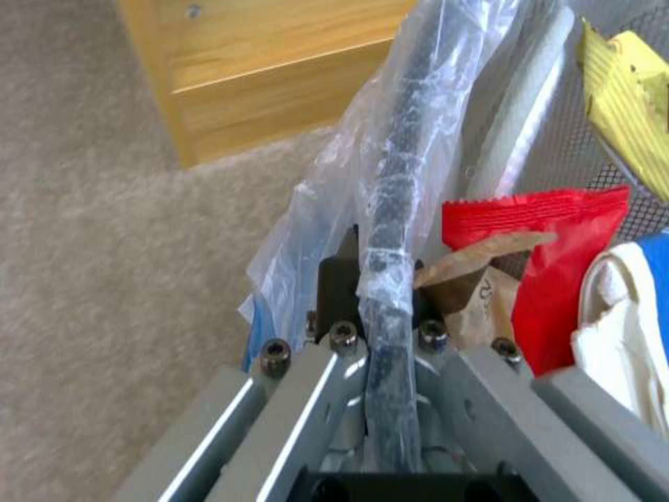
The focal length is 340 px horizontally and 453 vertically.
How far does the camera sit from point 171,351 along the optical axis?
0.326 metres

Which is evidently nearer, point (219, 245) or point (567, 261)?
point (567, 261)

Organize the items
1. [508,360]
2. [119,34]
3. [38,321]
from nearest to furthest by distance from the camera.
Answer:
[508,360], [38,321], [119,34]

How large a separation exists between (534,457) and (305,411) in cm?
4.5

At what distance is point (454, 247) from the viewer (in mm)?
117

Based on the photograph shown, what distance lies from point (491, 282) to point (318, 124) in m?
0.326

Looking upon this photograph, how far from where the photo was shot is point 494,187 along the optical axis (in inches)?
4.98

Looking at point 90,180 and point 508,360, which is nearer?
point 508,360

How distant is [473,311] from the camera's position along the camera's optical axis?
110mm

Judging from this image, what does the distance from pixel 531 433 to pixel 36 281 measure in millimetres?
419

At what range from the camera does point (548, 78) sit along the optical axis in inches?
4.85

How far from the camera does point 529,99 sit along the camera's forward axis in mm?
123

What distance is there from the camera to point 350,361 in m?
0.096

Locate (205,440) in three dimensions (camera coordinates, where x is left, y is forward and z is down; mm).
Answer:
(26, 69, 29)

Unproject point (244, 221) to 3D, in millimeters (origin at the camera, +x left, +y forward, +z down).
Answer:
(98, 372, -26)

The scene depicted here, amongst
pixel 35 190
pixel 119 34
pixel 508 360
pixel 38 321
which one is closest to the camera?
pixel 508 360

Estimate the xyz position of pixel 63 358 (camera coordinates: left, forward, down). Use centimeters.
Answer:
(25.0, 31.2, 7.2)

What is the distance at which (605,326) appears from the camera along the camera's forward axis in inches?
3.82

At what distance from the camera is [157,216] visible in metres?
0.361

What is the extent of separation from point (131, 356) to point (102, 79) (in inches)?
9.97

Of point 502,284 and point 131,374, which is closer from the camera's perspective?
point 502,284

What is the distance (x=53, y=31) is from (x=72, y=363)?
30.9 centimetres

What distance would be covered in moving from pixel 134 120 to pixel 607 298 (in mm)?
442
